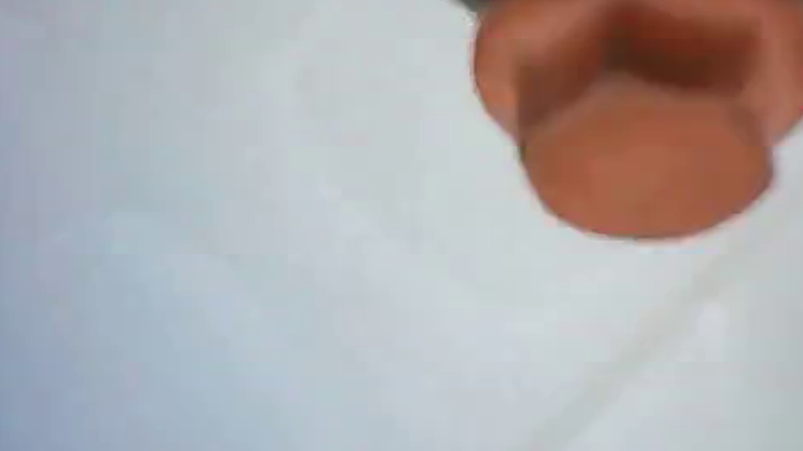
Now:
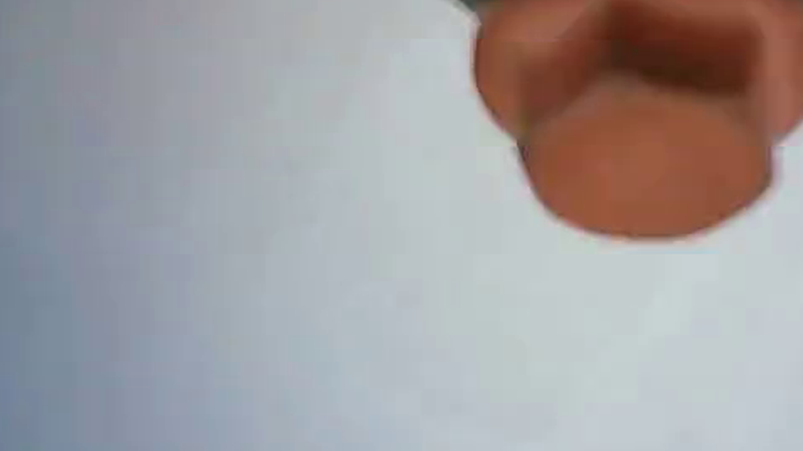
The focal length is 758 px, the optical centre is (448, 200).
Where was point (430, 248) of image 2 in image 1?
[682, 265]
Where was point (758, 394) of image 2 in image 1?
out of view
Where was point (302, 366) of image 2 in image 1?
[501, 341]
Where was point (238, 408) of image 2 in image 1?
[420, 361]
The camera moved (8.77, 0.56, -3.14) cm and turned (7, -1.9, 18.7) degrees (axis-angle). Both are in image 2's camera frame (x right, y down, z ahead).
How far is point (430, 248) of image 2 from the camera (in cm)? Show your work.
In image 1: (682, 265)
Lens distortion: small
Corrected for the turn = (682, 265) rotated by (-7, 1.9, -18.7) degrees = (736, 274)
Shift in x = 736 - 430 = 306 px
Pixels from centre = 736 - 448 = 288 px
Depth = (focal length × move right - pixels from centre × move ahead) / shift = (758 × 8.77 - 288 × (-3.14)) / 306 = (6647.66 - (-904.32)) / 306 = 7551.98 / 306 = 24.7 cm
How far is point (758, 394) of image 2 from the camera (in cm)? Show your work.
In image 1: out of view, so can't triangulate
Depth by eye ≈ 26.0 cm
